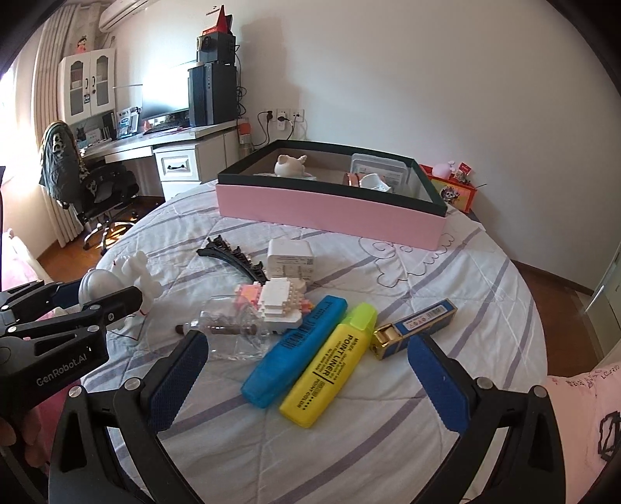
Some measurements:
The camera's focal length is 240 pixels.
Before I do anything, I need to know how wide the blue highlighter @ [283, 365] is.
2.4 cm
Give an estimate of the distance between the yellow highlighter @ [333, 365] and the blue highlighter @ [283, 365].
1) 1.6 cm
2) 3.1 cm
3) 5.9 cm
2
